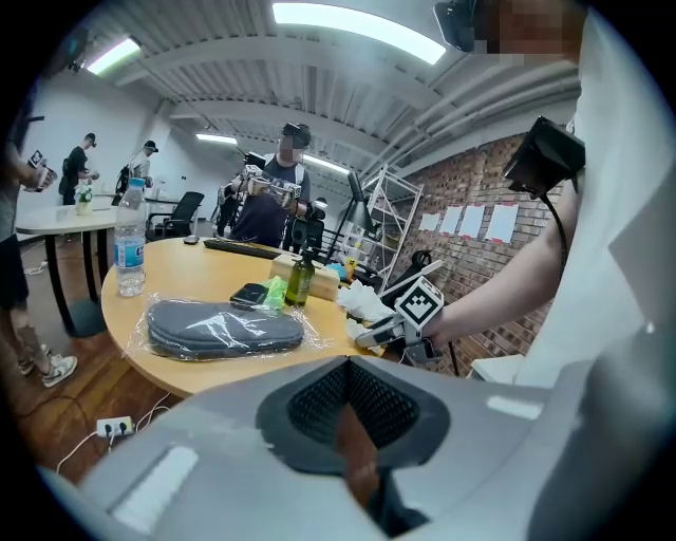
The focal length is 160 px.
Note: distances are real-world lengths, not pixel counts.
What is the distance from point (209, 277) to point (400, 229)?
2.226 m

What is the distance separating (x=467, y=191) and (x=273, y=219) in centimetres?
175.9

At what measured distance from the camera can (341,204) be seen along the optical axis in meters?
4.460

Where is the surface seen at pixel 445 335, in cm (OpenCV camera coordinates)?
(19.6, 11.5, 26.5)

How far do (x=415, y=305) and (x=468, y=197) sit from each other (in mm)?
1640

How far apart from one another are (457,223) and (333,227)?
3.698 meters

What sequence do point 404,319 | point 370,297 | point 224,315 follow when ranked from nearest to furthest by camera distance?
1. point 224,315
2. point 404,319
3. point 370,297

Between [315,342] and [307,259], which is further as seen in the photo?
[307,259]

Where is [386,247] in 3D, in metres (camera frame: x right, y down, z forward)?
(0.591, -0.381, 2.128)

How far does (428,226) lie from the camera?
1.739 m

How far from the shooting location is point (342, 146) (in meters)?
2.903

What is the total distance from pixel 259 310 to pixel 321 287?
0.803 ft

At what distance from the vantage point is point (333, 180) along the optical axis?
4264 mm

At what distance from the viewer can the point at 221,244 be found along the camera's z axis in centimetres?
61.6

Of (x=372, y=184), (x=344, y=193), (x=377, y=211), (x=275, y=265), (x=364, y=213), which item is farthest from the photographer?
(x=344, y=193)

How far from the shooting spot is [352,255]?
846 millimetres

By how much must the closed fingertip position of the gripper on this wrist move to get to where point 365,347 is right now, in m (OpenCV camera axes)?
(0.044, 0.109, 0.233)

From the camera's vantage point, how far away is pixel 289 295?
414mm

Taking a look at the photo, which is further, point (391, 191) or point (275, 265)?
point (391, 191)

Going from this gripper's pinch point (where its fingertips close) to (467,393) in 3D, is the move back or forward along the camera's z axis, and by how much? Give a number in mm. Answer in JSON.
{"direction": "back", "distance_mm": 62}

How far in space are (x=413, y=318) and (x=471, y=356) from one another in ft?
3.559

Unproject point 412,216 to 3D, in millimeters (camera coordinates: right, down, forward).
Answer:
(987, -847, 2087)

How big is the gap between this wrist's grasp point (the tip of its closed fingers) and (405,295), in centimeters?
21.1

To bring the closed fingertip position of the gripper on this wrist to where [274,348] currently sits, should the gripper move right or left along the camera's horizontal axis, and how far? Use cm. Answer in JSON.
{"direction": "left", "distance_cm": 12.8}

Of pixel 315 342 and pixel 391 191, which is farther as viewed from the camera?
pixel 391 191

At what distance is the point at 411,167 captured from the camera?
97.20 inches

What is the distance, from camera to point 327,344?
1.085 feet
